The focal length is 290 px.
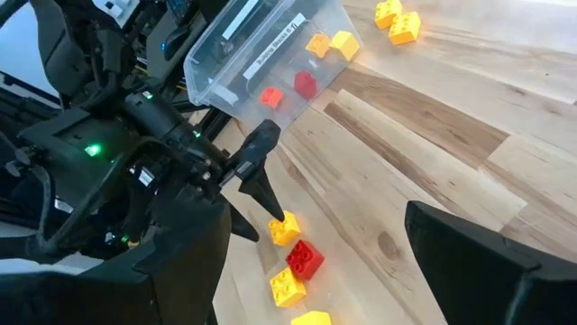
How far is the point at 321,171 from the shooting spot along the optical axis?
0.40 meters

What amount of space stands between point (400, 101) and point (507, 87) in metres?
0.11

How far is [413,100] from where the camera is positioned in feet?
1.15

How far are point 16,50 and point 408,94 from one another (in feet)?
10.52

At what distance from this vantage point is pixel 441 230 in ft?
0.28

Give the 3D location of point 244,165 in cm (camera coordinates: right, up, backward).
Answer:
(-5.0, -0.3, -30.0)

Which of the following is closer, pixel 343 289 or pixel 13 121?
pixel 343 289

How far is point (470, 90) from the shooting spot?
12.14 inches

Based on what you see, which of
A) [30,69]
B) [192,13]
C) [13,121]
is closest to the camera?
[13,121]

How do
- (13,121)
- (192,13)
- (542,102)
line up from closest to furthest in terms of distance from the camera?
(542,102), (13,121), (192,13)

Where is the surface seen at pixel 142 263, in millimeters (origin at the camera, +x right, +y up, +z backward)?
(-32, -21, -62)

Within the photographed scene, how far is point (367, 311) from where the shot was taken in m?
0.28

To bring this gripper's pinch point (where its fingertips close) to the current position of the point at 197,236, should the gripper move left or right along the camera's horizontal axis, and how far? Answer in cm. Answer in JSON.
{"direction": "left", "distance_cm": 3.6}

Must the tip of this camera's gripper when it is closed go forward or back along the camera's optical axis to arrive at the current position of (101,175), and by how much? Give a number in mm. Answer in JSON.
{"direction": "forward", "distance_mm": 119}

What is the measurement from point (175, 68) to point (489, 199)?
0.90 metres

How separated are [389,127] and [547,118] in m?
0.15

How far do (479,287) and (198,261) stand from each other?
7.1cm

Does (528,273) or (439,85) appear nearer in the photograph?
(528,273)

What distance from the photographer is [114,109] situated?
0.27 metres

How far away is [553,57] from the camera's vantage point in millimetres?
269

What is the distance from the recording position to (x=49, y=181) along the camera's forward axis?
9.12 inches

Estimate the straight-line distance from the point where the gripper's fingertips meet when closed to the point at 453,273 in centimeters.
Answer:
4.6

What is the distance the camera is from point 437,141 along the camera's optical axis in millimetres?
308

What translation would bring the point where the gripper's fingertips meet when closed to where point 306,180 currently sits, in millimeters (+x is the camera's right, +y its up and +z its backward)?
(8, -6, -300)

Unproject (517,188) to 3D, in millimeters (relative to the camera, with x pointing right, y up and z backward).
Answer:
(189, -22, -244)

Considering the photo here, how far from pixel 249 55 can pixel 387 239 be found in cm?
27.8

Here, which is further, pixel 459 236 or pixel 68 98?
pixel 68 98
